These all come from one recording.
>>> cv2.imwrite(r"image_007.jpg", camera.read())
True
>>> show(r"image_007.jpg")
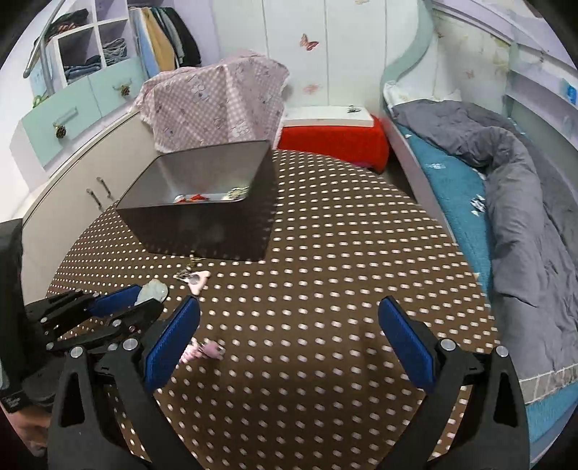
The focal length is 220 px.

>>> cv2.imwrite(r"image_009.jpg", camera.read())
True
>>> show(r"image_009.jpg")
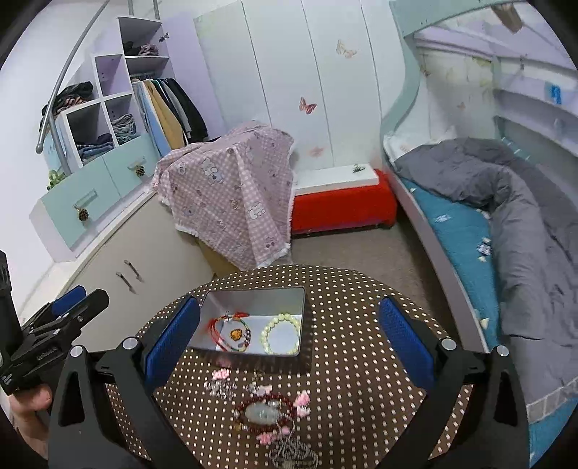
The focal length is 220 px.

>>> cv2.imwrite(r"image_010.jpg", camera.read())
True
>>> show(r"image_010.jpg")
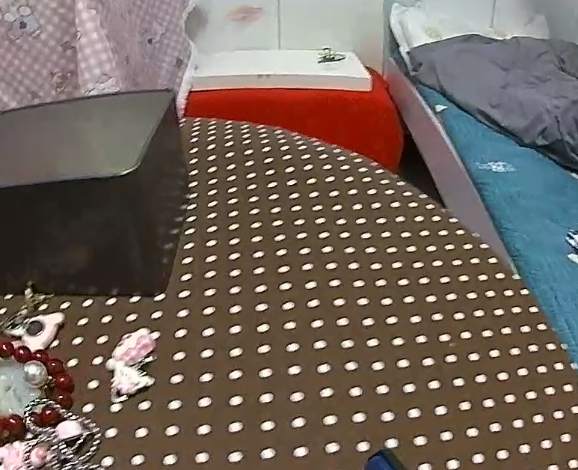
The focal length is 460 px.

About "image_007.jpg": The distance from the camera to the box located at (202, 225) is 16.6 centimeters.
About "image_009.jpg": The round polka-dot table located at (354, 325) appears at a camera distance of 28.0 centimeters.
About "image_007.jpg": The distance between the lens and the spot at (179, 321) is 8.7 centimeters.
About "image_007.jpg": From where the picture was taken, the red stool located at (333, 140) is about 125.8 centimeters away.
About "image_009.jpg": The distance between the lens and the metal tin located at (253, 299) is 30.2 centimeters.
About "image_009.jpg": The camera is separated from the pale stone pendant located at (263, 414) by 20.0 centimeters.
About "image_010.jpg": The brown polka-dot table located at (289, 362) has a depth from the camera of 18.7 centimeters.
